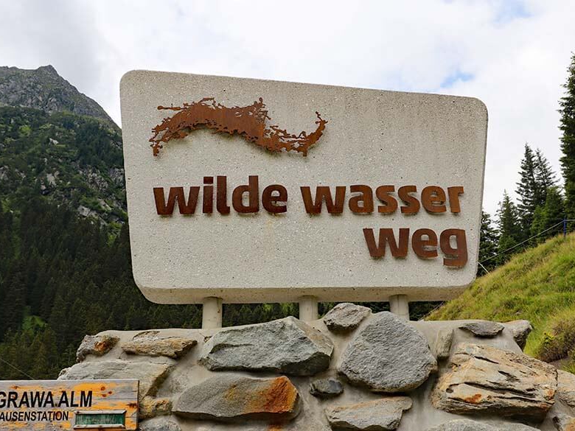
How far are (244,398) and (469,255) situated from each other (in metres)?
1.91

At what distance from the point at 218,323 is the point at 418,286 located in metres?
1.44

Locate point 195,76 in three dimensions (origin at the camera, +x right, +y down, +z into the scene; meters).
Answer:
(-0.69, -1.04, 3.89)

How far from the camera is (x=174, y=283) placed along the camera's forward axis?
141 inches

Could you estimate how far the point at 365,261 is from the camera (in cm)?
371

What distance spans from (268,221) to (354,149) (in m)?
0.85

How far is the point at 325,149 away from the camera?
3897 mm

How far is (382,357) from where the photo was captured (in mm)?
3130

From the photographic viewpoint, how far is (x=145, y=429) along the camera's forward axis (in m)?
3.01

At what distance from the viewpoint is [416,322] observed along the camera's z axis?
340cm

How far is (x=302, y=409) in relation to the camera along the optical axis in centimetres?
309

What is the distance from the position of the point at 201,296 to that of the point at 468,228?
79.0 inches

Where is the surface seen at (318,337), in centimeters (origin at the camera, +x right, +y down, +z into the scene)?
(19, 76, 324)

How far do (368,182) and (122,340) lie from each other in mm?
2034

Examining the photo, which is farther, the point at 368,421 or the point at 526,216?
the point at 526,216

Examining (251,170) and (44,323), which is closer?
(251,170)

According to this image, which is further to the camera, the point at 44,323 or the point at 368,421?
the point at 44,323

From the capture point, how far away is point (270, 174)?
3797 mm

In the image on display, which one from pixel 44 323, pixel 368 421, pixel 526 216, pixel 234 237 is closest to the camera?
pixel 368 421

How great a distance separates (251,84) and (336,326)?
1.89 meters

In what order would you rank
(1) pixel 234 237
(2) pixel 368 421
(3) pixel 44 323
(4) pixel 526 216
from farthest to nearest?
(3) pixel 44 323, (4) pixel 526 216, (1) pixel 234 237, (2) pixel 368 421

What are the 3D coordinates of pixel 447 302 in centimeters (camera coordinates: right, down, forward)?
(447, 242, 1457)

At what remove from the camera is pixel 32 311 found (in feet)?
187
